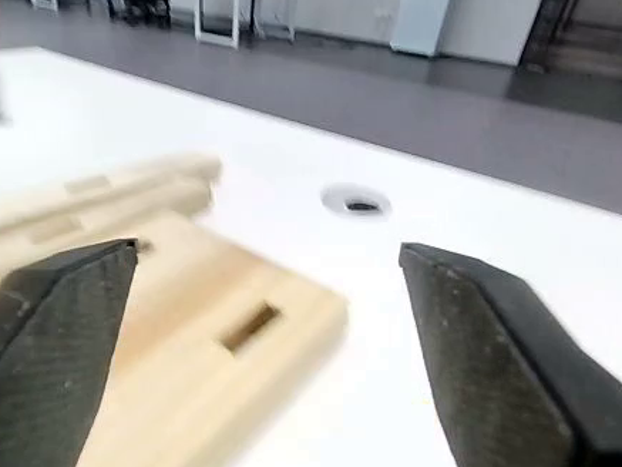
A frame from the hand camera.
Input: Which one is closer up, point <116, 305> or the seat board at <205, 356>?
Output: Point <116, 305>
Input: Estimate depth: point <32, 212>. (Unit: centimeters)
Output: ~24.7 centimeters
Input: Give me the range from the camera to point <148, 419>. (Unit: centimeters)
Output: ~14.5 centimeters
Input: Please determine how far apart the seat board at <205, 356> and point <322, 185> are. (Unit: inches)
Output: ~8.9 inches
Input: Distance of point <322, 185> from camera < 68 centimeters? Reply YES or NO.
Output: YES
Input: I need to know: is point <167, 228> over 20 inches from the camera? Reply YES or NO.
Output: NO
